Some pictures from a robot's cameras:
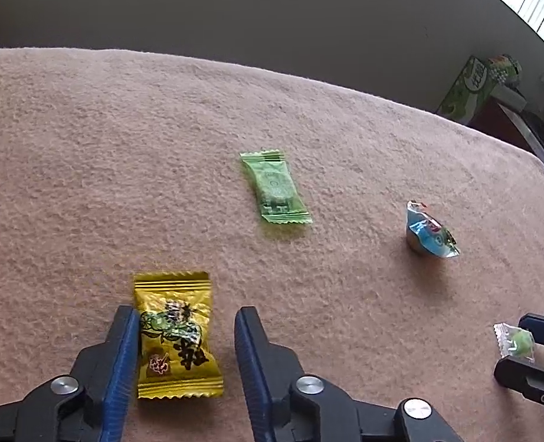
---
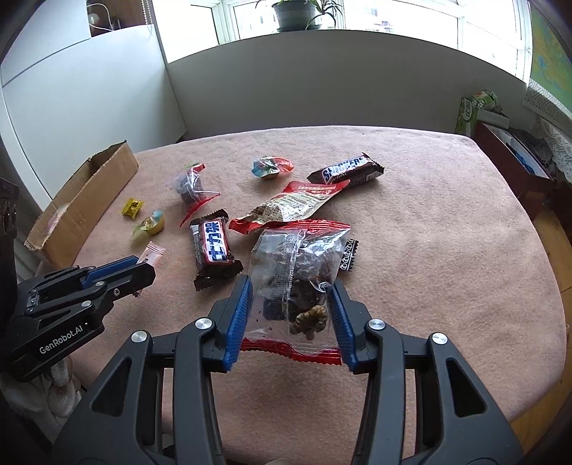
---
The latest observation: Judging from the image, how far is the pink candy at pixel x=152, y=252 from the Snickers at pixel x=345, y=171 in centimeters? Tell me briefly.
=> About 19.6 centimeters apart.
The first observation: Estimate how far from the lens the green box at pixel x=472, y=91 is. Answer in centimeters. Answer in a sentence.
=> It's roughly 81.2 centimeters from the lens.
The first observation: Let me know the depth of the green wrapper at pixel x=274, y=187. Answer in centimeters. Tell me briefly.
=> About 17.6 centimeters.
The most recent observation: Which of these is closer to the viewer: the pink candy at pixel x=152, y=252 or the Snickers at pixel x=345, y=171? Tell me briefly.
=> Going with the pink candy.
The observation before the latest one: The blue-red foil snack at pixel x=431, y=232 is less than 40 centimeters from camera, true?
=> yes
